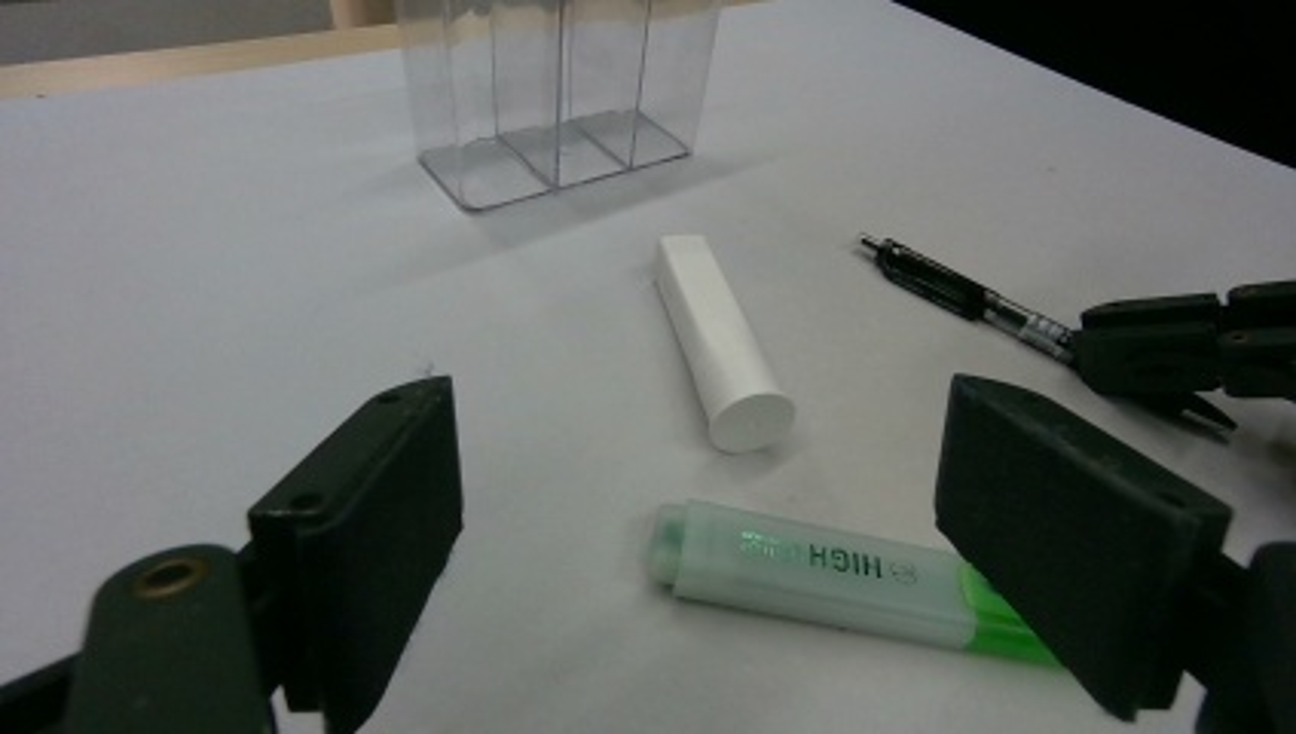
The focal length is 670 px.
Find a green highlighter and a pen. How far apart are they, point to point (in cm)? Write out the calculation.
Green highlighter: pixel (735, 558), depth: about 16.6 cm
Pen: pixel (912, 270), depth: about 27.7 cm
Gap in the image plane: about 12.5 cm
Depth gap = 27.7 - 16.6 = 11.1 cm
Distance = sqrt(gap in the image plane^2 + depth gap^2) = sqrt(12.5^2 + 11.1^2) = 16.7 cm
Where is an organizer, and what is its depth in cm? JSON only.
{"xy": [554, 84], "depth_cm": 26.2}
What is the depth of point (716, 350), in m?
0.21
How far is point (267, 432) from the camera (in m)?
0.19
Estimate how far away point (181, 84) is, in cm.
33.7
